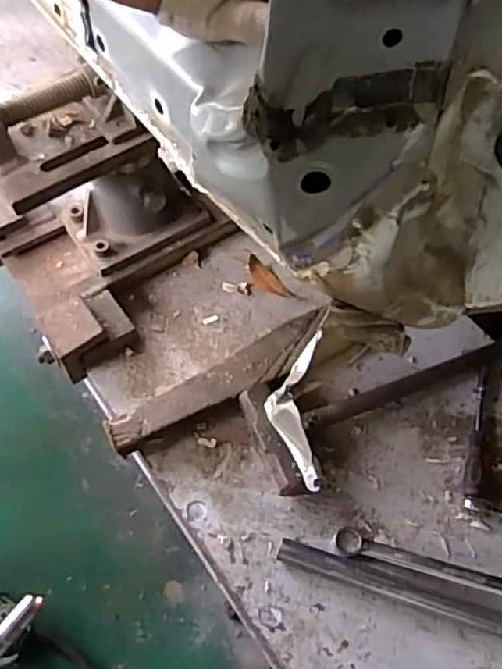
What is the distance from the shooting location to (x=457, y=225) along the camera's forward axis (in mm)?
439

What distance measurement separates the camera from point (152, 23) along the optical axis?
515 mm

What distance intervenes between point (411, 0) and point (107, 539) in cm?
116.2

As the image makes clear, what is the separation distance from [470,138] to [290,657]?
0.56 m

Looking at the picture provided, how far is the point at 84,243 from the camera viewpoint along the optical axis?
35.52 inches

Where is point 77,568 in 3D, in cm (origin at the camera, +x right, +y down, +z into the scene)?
(-34.1, 45.8, 120.2)

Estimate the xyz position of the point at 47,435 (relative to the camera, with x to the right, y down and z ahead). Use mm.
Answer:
(-453, 222, 1358)

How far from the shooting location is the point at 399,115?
35.4 cm

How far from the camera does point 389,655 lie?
2.195ft

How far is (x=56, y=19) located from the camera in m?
0.64

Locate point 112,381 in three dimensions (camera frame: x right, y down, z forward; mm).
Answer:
(-191, 64, 842)

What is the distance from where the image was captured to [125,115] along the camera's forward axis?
73.1cm

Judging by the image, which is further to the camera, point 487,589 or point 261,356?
point 261,356

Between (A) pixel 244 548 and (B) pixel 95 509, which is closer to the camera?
(A) pixel 244 548

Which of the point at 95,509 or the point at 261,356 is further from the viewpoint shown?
the point at 95,509

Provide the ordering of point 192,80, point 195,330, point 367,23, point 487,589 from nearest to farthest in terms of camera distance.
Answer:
point 367,23, point 192,80, point 487,589, point 195,330

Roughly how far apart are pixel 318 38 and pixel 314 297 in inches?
23.78

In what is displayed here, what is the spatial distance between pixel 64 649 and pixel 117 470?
346 millimetres

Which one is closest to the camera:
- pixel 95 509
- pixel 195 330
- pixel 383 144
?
pixel 383 144

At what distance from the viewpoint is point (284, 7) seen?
0.977ft

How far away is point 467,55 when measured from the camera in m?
0.34

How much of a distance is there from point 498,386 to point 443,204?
1.568 feet

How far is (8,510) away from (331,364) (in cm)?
101.6
